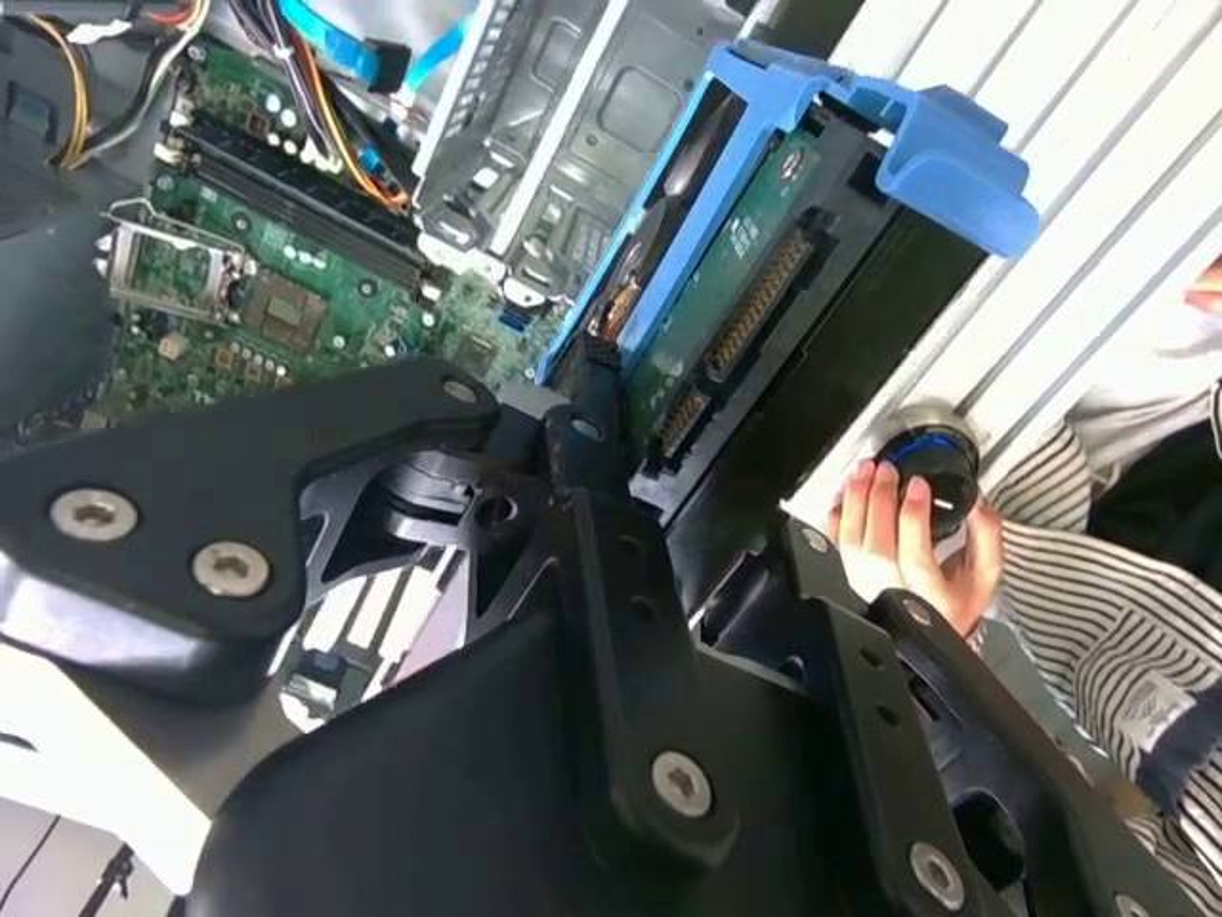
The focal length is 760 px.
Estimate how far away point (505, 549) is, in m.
0.107
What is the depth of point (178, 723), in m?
0.062
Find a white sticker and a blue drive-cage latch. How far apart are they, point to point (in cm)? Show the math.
White sticker: pixel (1156, 702), depth: about 61.4 cm
Blue drive-cage latch: pixel (948, 167), depth: about 9.6 cm
Offset in the image plane: about 47.2 cm
Depth offset = 61.4 - 9.6 = 51.8 cm
Total distance = sqrt(offset in the image plane^2 + depth offset^2) = sqrt(47.2^2 + 51.8^2) = 70.1 cm
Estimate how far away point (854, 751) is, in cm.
7.6
